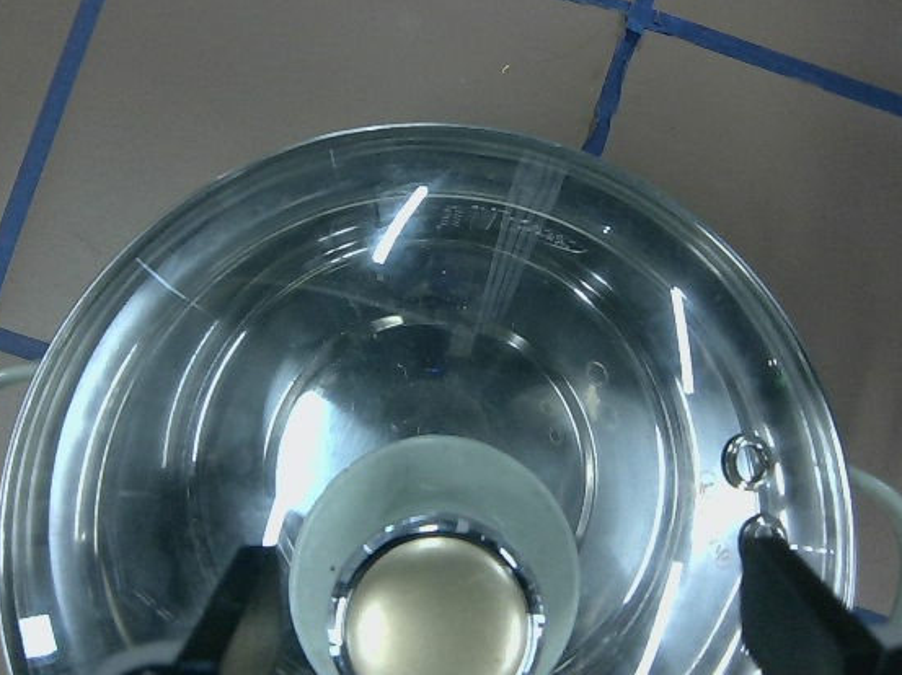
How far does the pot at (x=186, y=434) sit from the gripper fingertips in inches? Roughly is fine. roughly 6in
